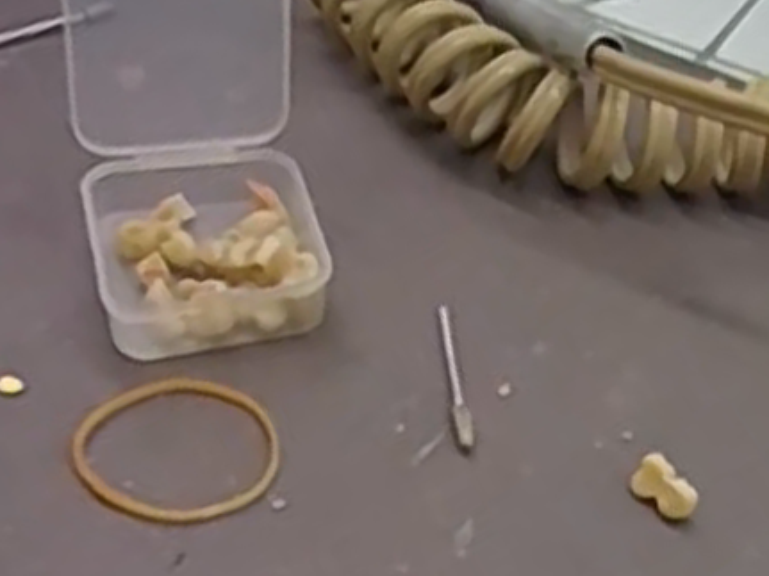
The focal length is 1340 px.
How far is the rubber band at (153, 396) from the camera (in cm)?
30.5
